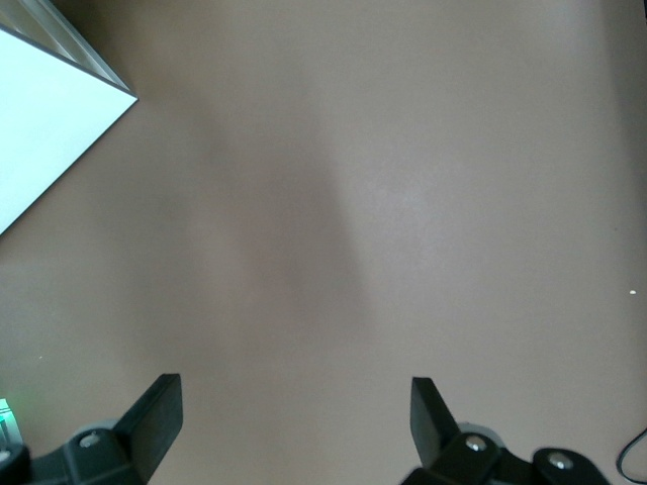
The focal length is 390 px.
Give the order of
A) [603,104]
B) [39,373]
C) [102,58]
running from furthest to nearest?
[39,373]
[102,58]
[603,104]

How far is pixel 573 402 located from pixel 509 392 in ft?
0.268

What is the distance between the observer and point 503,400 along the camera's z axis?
19.81 inches

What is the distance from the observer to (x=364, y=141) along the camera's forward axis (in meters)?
0.480

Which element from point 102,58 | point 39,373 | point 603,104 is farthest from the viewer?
point 39,373

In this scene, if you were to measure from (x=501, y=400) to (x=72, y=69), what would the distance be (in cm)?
62.0

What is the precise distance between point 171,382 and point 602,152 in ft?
1.709

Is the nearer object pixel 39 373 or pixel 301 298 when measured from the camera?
pixel 301 298

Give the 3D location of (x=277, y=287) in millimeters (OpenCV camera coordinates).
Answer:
(-63, 57, 512)

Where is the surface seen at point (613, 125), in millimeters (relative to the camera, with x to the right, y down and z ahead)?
(336, -138, 453)

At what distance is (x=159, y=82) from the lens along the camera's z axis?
49.5cm

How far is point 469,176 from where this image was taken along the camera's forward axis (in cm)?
47.4

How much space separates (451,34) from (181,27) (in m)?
0.330

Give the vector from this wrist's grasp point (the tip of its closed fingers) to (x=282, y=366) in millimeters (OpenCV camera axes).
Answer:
(-47, 104, 360)

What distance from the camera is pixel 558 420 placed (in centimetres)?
50.0

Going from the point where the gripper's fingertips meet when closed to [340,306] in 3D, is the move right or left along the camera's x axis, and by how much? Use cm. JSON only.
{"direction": "right", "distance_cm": 2.9}

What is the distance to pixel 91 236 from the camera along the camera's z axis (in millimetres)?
528

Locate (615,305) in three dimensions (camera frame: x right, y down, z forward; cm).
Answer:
(35.6, 7.6, 47.7)

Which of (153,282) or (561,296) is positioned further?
(153,282)

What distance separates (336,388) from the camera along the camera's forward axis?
521 mm

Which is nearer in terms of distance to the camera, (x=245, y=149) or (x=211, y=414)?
(x=245, y=149)

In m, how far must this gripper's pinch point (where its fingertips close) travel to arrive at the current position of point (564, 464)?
0.098

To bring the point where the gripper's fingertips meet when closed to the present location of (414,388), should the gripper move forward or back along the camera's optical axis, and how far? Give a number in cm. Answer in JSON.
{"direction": "back", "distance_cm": 2.2}

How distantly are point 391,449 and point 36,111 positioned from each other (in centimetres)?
57.6

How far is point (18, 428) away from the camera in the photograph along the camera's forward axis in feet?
1.886

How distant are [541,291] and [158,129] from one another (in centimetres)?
52.6

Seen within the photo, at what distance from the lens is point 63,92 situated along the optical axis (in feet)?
1.301
